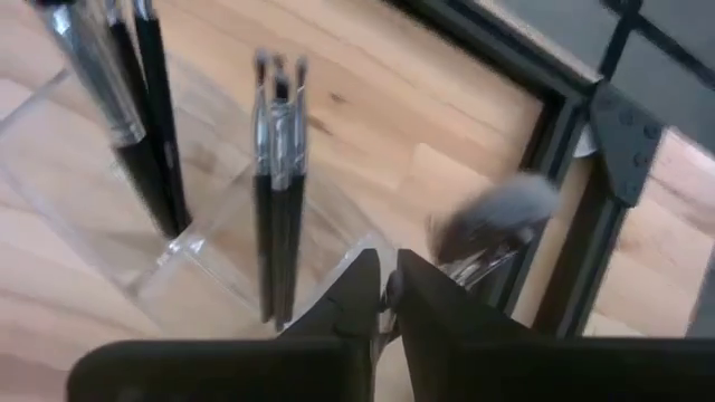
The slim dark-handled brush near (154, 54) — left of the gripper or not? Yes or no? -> yes
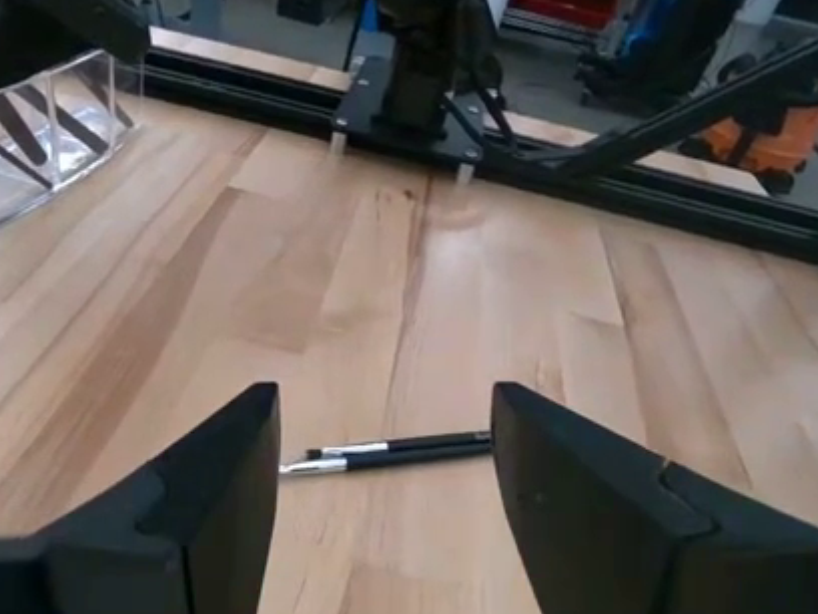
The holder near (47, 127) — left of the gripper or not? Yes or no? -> yes
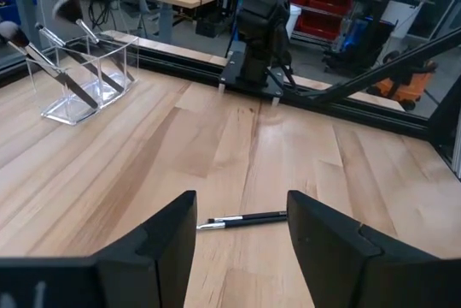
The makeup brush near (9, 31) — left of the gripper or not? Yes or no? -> yes
